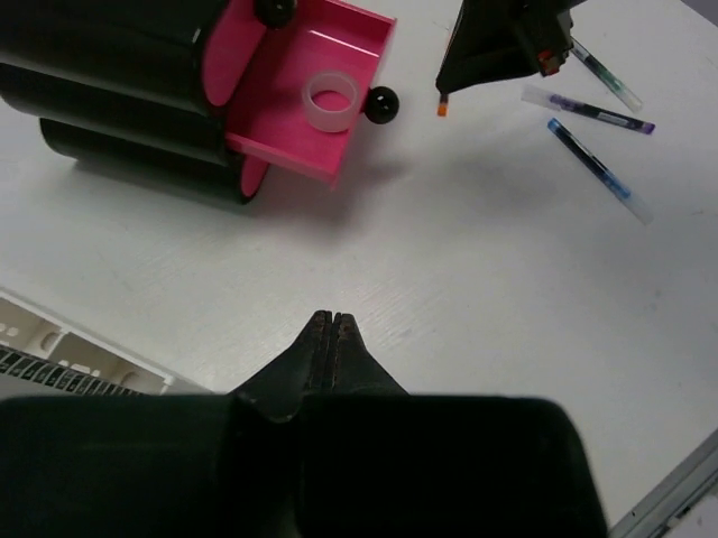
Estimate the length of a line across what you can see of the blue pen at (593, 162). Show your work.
Actual size: about 14.2 cm
Edge pixels: (551, 120), (651, 220)
Apparent size = sqrt((651 - 551)^2 + (220 - 120)^2) = 141 px
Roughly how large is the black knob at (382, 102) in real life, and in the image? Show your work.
Actual size: about 2.9 cm
Edge pixels: (376, 122), (388, 88)
Apparent size = sqrt((388 - 376)^2 + (122 - 88)^2) = 36 px
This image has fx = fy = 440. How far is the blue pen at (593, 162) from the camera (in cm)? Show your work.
Distance = focal length * actual size / apparent size = 440 * 14.2 / 141 = 44.3 cm
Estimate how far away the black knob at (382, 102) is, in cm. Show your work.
Distance = focal length * actual size / apparent size = 440 * 2.9 / 36 = 35.4 cm
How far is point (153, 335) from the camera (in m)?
0.38
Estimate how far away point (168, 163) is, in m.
0.37
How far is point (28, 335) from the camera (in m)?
0.36
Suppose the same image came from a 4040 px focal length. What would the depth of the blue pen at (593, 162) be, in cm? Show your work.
Distance = focal length * actual size / apparent size = 4040 * 14.2 / 141 = 406.9 cm
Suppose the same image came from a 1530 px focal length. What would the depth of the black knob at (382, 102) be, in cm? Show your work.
Distance = focal length * actual size / apparent size = 1530 * 2.9 / 36 = 123.2 cm
